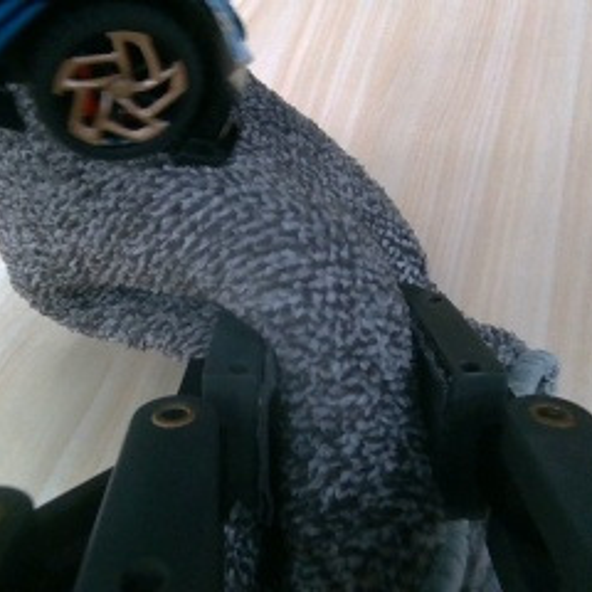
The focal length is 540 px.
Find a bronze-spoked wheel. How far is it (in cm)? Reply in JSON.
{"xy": [117, 70], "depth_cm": 6.6}
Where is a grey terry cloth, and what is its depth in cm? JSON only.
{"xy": [144, 242], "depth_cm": 8.7}
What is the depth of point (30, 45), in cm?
6.1
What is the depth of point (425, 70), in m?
0.227
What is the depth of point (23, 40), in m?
0.061
